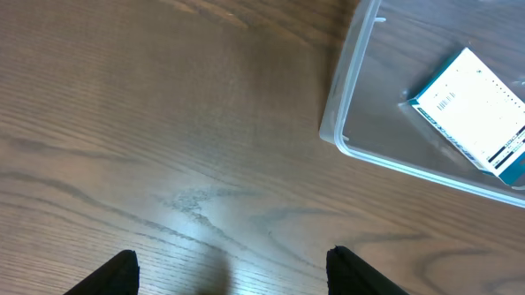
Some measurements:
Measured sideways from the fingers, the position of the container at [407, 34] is 0.190 m to the right.
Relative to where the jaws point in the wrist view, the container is 0.057 m up.
